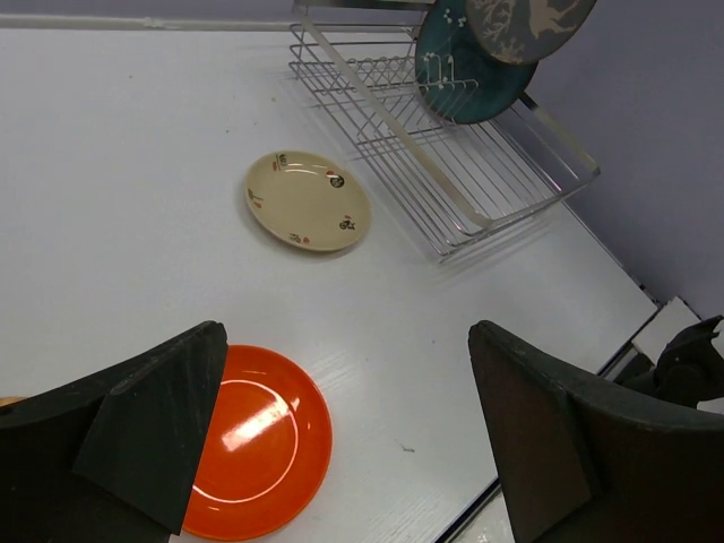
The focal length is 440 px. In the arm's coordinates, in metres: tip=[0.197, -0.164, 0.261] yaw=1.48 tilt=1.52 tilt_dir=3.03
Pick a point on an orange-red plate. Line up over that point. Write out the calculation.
Orange-red plate: at (267, 449)
Spot straight below the gripper: (237, 478)
Offset right in the image ≈ 0.021 m
Offset up in the image ≈ 0.024 m
Image right, in the arm's axes = (cos(yaw), sin(yaw)) = (cos(1.48), sin(1.48)) = (0.091, 0.996)
Image up, in the arm's axes = (-sin(yaw), cos(yaw)) = (-0.996, 0.091)
Move = offset right · image right + offset up · image up = 0.021 · (0.091, 0.996) + 0.024 · (-0.996, 0.091) = (-0.022, 0.023) m
Goal = tip + move = (0.197, -0.164) + (-0.022, 0.023) = (0.175, -0.141) m
Distance to move = √((-0.022)² + 0.023²) = 0.032 m
Lined up before the move (within 0.02 m)? 0.032 ≥ 0.02, so no
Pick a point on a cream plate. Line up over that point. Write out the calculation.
Cream plate: at (310, 203)
Spot straight below the gripper: (237, 478)
Offset right in the image ≈ 0.036 m
Offset up in the image ≈ 0.309 m
Image right, in the arm's axes = (cos(yaw), sin(yaw)) = (cos(1.48), sin(1.48)) = (0.091, 0.996)
Image up, in the arm's axes = (-sin(yaw), cos(yaw)) = (-0.996, 0.091)
Move = offset right · image right + offset up · image up = 0.036 · (0.091, 0.996) + 0.309 · (-0.996, 0.091) = (-0.304, 0.064) m
Goal = tip + move = (0.197, -0.164) + (-0.304, 0.064) = (-0.107, -0.100) m
Distance to move = √((-0.304)² + 0.064²) = 0.311 m
Lined up before the move (within 0.02 m)? 0.311 ≥ 0.02, so no
